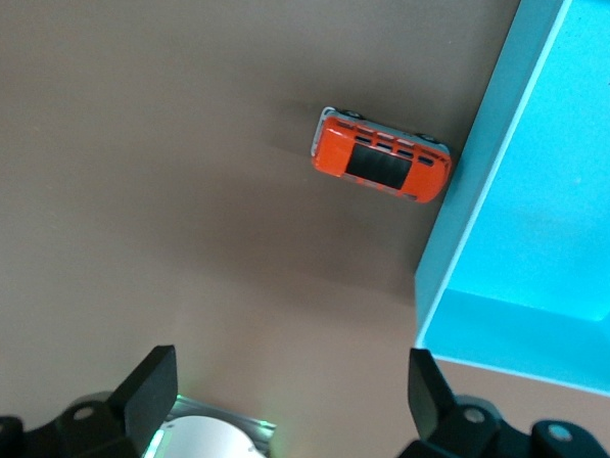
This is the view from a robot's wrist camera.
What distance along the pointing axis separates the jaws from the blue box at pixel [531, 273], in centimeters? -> Projected onto the approach axis, the distance from the fingertips to the blue box at pixel [531, 273] comes to 25.1 centimeters.
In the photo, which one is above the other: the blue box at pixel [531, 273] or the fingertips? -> The blue box at pixel [531, 273] appears above the fingertips in the photo.
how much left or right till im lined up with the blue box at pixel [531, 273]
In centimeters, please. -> The lateral move that lines the hand up with the blue box at pixel [531, 273] is 23.6 centimeters right.
